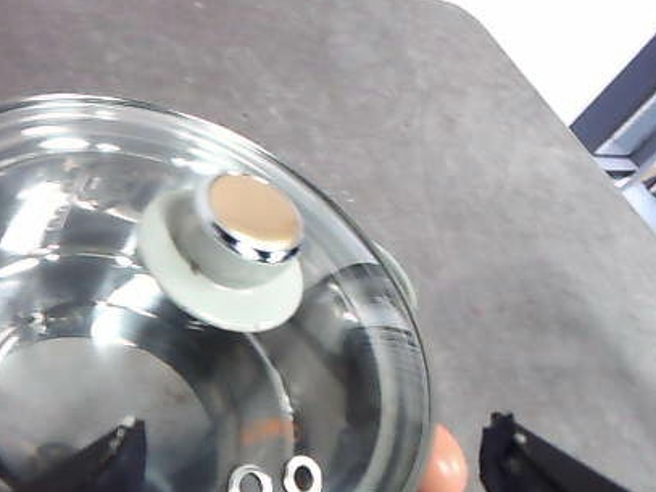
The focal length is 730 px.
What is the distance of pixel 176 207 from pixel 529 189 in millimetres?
659

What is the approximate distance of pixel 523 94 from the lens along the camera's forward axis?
1.048m

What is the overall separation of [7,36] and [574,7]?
40.79 inches

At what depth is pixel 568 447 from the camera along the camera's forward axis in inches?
23.30

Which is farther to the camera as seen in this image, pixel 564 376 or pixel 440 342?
pixel 564 376

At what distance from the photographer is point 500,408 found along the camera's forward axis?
580 millimetres

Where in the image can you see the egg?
(442, 465)

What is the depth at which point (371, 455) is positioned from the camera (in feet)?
1.035

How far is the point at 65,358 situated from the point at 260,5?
53.9cm

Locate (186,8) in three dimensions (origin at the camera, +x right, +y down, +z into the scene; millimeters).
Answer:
(-137, -228, 723)

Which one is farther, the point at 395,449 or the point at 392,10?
the point at 392,10

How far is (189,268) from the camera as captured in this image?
26.8cm

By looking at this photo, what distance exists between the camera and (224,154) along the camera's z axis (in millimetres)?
380

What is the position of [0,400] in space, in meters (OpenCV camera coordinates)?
(-0.152, 0.072, 0.336)

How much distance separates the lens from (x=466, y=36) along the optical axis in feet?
3.547

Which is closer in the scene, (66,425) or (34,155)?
(34,155)

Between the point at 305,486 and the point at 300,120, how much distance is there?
487 mm

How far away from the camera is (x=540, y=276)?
2.452ft

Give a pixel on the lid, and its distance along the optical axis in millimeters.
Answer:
(160,342), 406 millimeters
